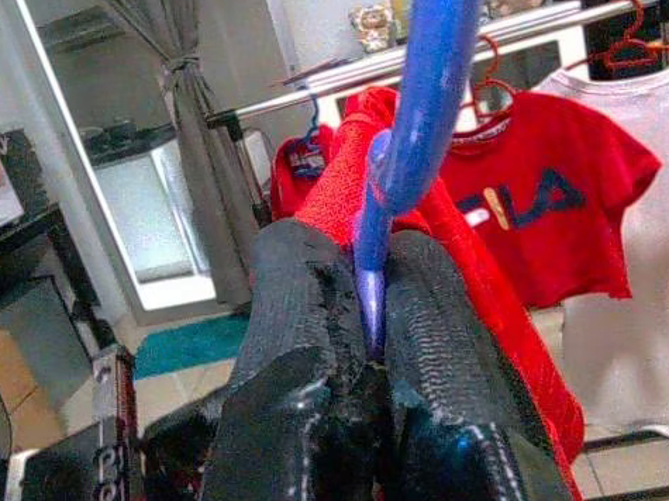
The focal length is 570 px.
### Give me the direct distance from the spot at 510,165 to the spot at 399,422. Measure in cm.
89.5

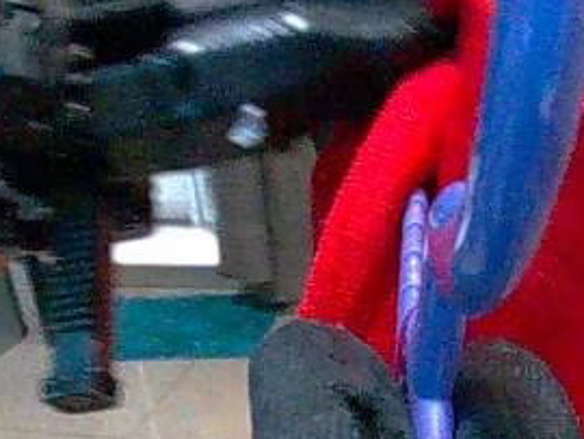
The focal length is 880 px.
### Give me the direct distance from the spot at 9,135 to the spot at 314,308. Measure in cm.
7.5

